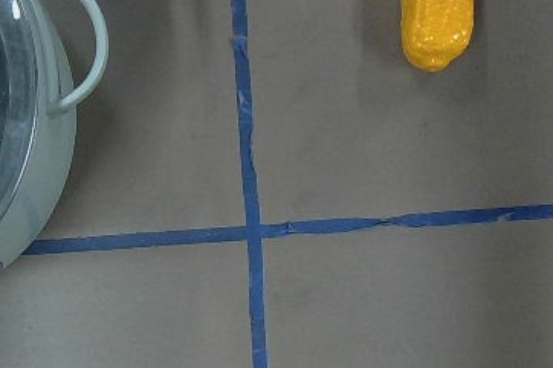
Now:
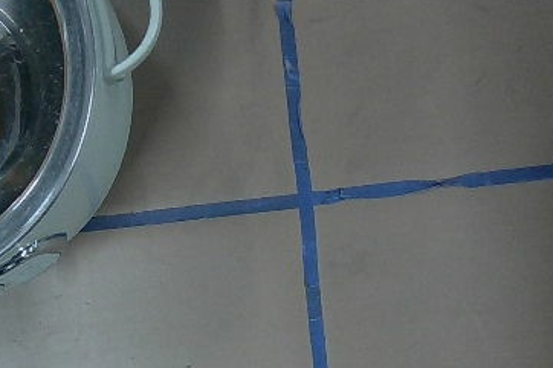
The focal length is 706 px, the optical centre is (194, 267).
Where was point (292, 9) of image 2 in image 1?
[247, 44]
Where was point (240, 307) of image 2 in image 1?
[184, 337]
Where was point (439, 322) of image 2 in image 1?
[378, 357]
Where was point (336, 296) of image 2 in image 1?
[279, 329]
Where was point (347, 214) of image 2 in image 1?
[293, 248]
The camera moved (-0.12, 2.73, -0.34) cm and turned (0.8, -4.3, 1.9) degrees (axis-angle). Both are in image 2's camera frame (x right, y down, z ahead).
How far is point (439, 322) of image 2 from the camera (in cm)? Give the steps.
Match in image 1: (378, 357)
Lens distortion: small
Corrected for the turn = (378, 357) rotated by (-0.8, 4.3, -1.9) degrees = (439, 362)
Shift in y = 362 - 322 = 40 px
Pixels from centre = 362 - 267 = 95 px
Depth = (focal length · move down - pixels from centre · move ahead) / shift = (706 · 2.73 - 95 · (-0.34)) / 40 = (1927.38 - (-32.3)) / 40 = 1959.68 / 40 = 49.0 cm
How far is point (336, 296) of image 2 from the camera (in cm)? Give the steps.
Match in image 1: (279, 329)
Lens distortion: small
Corrected for the turn = (279, 329) rotated by (-0.8, 4.3, -1.9) degrees = (336, 336)
Shift in y = 336 - 296 = 40 px
Pixels from centre = 336 - 267 = 69 px
Depth = (focal length · move down - pixels from centre · move ahead) / shift = (706 · 2.73 - 69 · (-0.34)) / 40 = (1927.38 - (-23.46)) / 40 = 1950.84 / 40 = 48.8 cm
